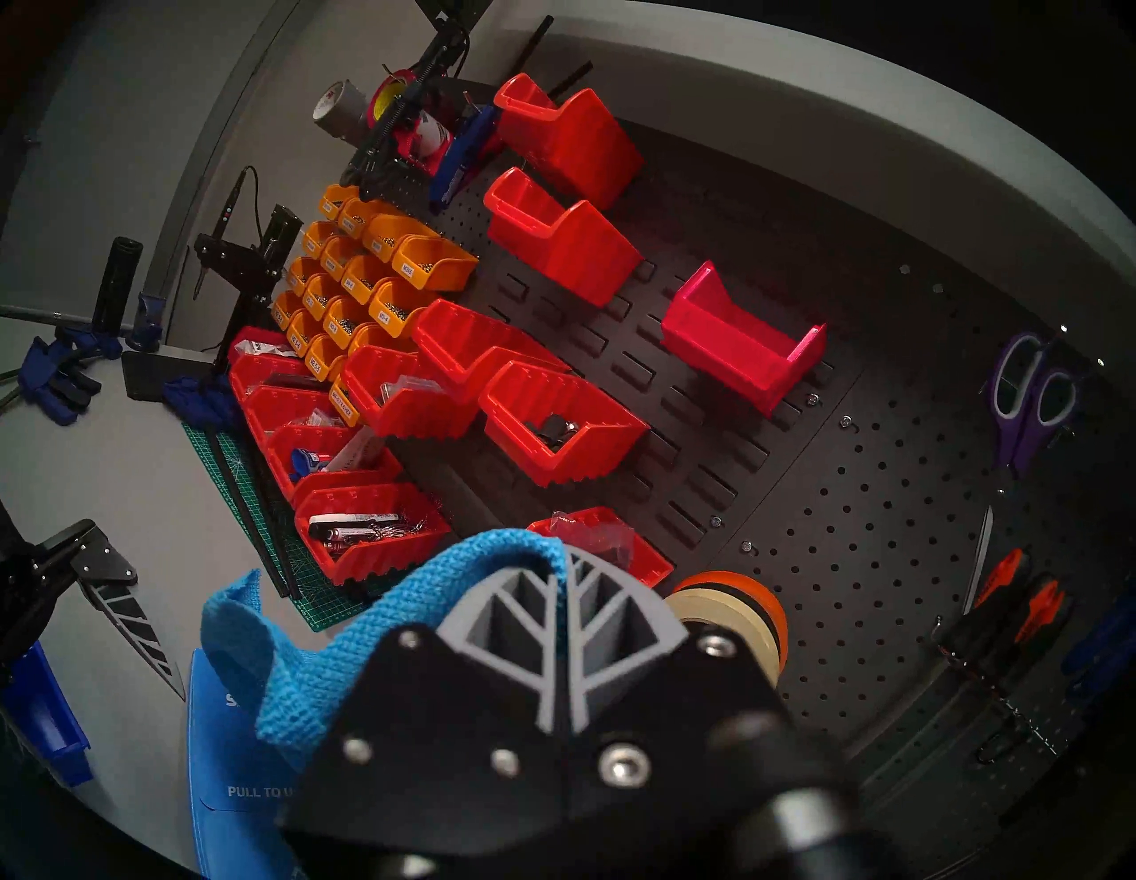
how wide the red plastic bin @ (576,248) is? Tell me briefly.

Maybe 7.1 centimetres.

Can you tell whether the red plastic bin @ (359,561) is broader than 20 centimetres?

nope

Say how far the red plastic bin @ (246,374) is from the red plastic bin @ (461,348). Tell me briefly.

Approximately 42.4 centimetres.

